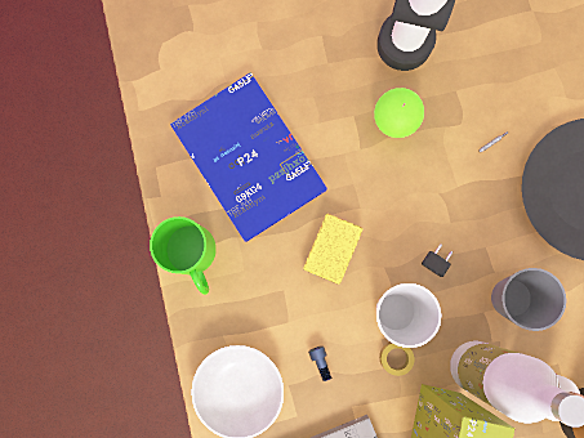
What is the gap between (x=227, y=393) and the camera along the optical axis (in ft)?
2.78

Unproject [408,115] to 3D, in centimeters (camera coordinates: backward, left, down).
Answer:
(-83.2, -16.5, -14.8)

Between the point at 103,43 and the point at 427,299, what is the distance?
1.38 metres

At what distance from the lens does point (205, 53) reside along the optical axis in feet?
2.99

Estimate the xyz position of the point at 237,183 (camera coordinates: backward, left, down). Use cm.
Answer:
(-87.0, 8.3, -5.4)

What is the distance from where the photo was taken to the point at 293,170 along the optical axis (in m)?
0.87

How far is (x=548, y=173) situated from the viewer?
879 millimetres

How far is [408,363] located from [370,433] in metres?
0.11

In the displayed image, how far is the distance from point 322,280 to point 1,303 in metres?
1.21

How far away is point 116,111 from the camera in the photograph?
1720mm

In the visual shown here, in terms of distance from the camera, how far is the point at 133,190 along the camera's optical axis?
1.69 metres

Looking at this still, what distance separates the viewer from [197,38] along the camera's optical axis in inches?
36.04

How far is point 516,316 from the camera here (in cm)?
85.5

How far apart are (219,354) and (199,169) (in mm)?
281
